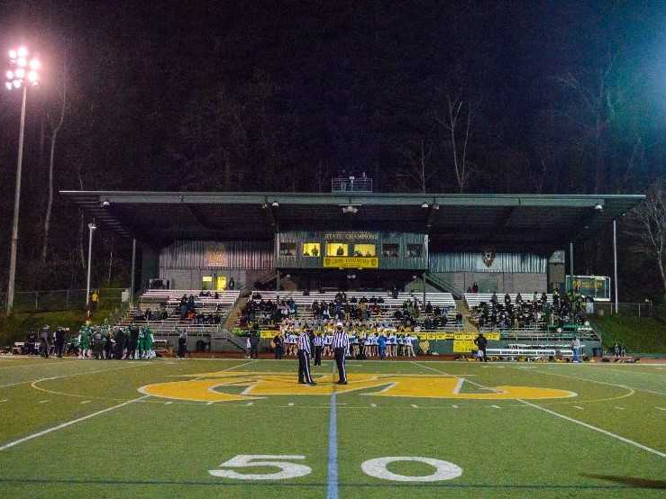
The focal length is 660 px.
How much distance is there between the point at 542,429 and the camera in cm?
1063

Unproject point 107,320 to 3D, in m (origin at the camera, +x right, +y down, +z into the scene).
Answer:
(-14.63, 4.60, 42.92)

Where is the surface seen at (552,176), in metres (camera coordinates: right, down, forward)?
(24.27, -8.01, 72.46)

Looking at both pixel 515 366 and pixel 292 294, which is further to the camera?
pixel 292 294

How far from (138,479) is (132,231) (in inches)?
1681

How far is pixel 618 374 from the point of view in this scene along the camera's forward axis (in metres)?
24.2

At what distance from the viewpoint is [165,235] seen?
50940 mm

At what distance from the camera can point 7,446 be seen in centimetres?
876

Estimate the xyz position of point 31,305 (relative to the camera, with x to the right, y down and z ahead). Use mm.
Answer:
(-20851, 3891, 45704)

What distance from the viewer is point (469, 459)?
323 inches

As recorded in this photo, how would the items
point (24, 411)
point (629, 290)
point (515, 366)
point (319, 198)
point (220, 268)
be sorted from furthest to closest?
point (629, 290)
point (220, 268)
point (319, 198)
point (515, 366)
point (24, 411)

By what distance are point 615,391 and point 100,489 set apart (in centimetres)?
1455

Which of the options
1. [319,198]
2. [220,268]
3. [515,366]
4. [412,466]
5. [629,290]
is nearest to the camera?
[412,466]

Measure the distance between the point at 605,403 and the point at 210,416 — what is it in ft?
28.4

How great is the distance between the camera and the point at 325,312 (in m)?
42.9

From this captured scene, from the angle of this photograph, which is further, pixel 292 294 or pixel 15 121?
pixel 15 121

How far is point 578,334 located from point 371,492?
120 ft

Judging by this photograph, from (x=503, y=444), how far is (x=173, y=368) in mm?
17602

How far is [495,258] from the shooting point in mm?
51598

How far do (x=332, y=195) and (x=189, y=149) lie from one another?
93.0 feet

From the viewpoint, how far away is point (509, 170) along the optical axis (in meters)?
68.6

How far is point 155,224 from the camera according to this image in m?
48.3

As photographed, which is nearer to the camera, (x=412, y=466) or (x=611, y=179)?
(x=412, y=466)
